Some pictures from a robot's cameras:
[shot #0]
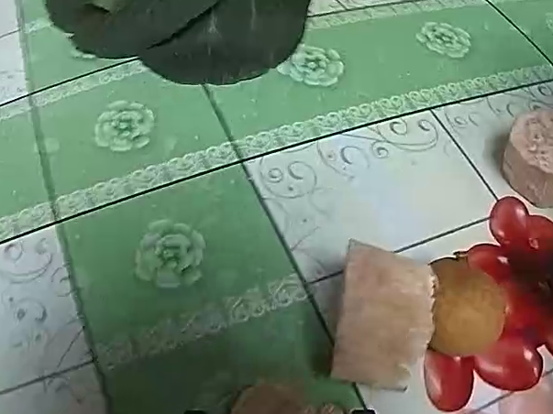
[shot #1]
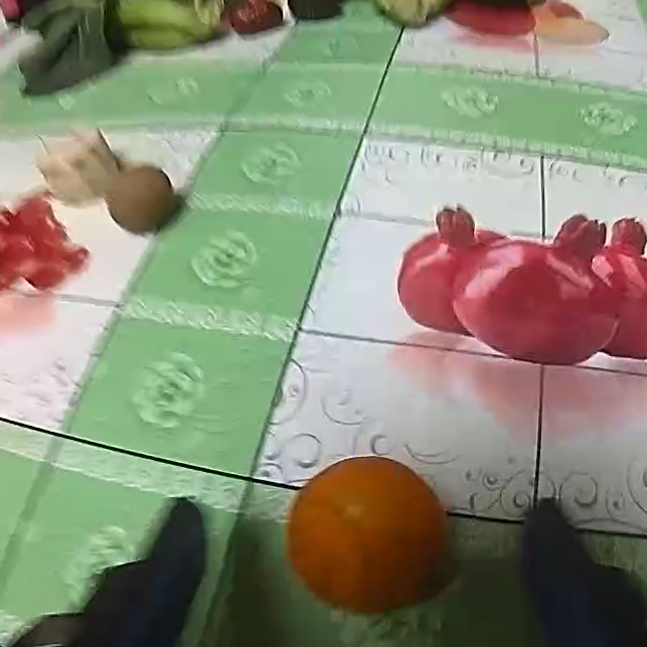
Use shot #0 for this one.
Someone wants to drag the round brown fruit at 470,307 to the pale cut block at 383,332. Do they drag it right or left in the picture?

Left

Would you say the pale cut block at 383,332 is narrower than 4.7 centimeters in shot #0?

Yes

